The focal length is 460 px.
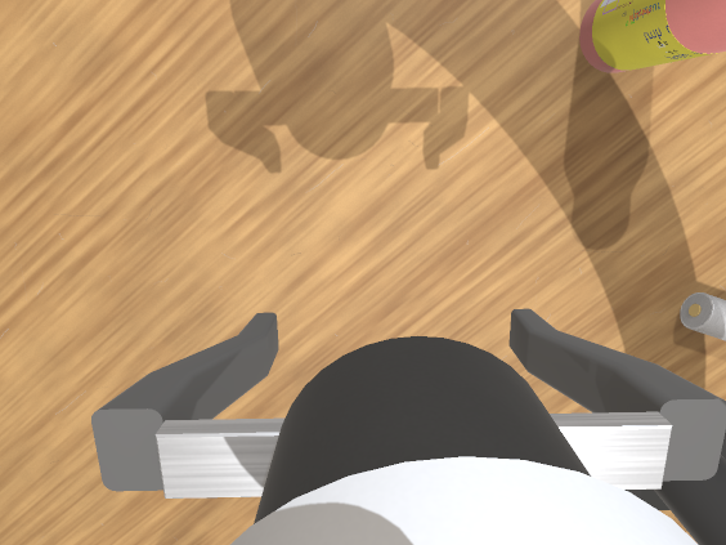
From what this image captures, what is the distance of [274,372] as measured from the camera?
33.0cm

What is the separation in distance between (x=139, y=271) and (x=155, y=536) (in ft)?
0.718

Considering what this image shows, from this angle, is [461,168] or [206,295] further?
[206,295]

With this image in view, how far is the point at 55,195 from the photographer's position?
0.947 feet

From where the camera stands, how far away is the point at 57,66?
266 millimetres

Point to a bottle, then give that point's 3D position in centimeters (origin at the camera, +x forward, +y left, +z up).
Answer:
(686, 9), at (18.2, -13.2, 10.7)

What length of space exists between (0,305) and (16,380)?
0.056 m

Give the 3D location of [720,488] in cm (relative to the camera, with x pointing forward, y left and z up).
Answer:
(28.4, -21.9, -13.3)

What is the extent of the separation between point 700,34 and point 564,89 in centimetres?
9.4

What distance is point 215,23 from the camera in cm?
26.1

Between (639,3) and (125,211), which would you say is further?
(125,211)

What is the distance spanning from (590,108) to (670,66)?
52 mm

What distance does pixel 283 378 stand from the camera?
0.331 meters

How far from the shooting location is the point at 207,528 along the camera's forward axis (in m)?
0.371

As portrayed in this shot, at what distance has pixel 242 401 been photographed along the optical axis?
33.6 cm

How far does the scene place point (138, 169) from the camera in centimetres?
28.5

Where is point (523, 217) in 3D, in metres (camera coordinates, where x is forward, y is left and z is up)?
(0.299, -0.105, 0.036)
